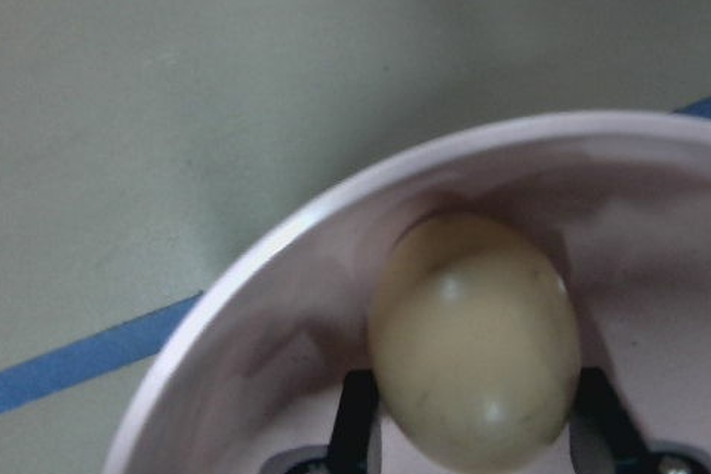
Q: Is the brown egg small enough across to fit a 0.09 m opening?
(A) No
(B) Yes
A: B
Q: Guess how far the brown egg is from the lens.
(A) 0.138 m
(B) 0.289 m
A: A
